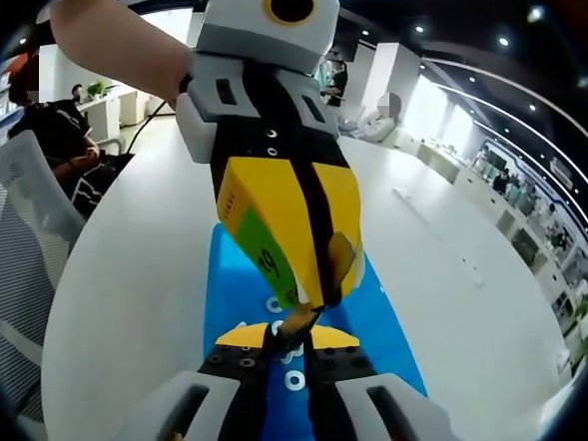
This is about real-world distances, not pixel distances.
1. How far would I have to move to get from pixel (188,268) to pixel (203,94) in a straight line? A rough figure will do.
Approx. 153 millimetres.
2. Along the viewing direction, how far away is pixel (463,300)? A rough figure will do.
Approx. 211 millimetres.
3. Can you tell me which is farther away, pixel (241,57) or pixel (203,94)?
Pixel (241,57).
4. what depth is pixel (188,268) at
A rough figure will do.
Approx. 171 millimetres.
